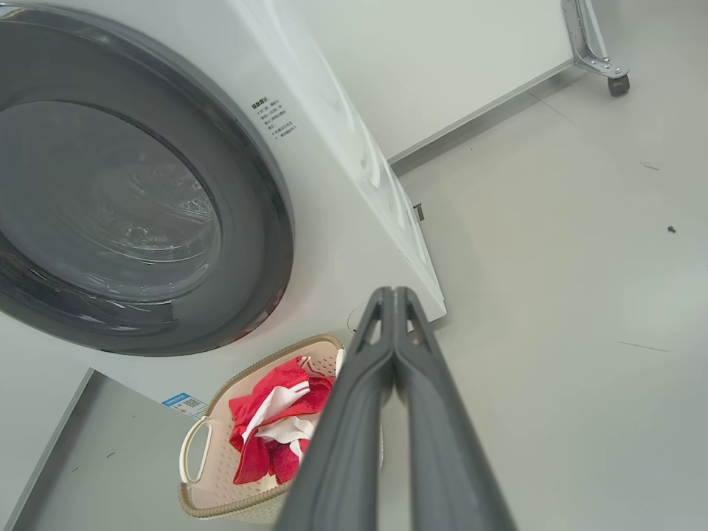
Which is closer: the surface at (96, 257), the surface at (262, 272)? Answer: Checking the surface at (96, 257) against the surface at (262, 272), the one with less depth is the surface at (262, 272).
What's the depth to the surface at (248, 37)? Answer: The surface at (248, 37) appears at a camera distance of 0.333 meters.
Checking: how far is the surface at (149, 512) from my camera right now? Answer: The picture puts the surface at (149, 512) at a depth of 0.721 meters.
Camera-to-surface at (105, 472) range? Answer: The camera sees the surface at (105, 472) at a depth of 0.904 meters.
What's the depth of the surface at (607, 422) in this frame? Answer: As far as I can tell, the surface at (607, 422) is 0.394 meters from the camera.
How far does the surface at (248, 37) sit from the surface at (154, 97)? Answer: The direct distance between the surface at (154, 97) and the surface at (248, 37) works out to 0.102 meters.
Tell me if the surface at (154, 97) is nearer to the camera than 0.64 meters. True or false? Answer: True.
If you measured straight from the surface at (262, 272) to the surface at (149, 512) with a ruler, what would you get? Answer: The actual distance between the surface at (262, 272) and the surface at (149, 512) is close to 0.613 meters.
